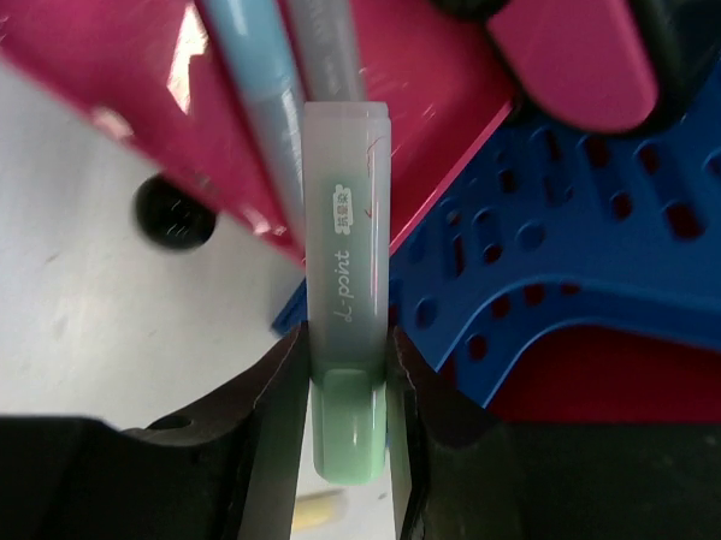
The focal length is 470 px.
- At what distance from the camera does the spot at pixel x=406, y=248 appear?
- 26.5 cm.
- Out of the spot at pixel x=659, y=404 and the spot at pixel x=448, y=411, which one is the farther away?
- The spot at pixel x=659, y=404.
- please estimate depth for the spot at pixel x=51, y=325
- 23.3 cm.
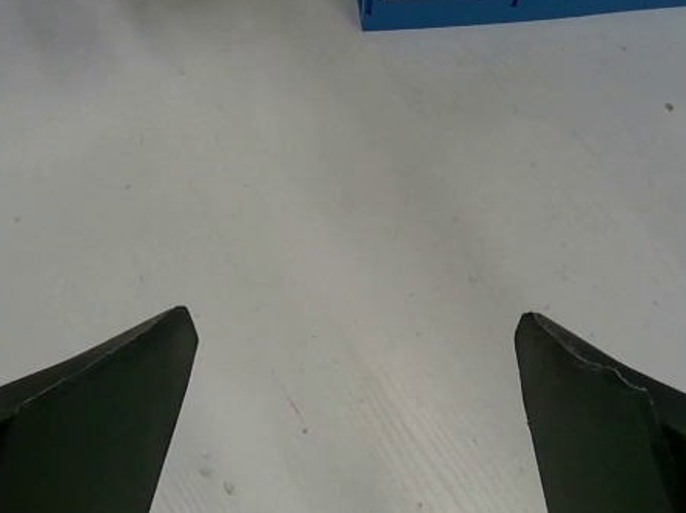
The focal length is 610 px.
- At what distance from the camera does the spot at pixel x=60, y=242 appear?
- 36.4 cm.
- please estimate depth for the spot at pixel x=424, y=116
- 40.1 cm.
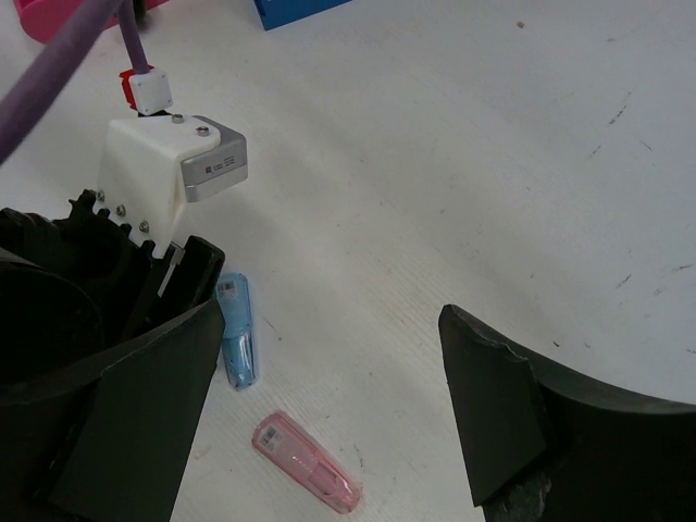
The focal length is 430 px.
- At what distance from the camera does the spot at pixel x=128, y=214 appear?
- 21.6 cm.
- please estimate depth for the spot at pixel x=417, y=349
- 31.1 cm.
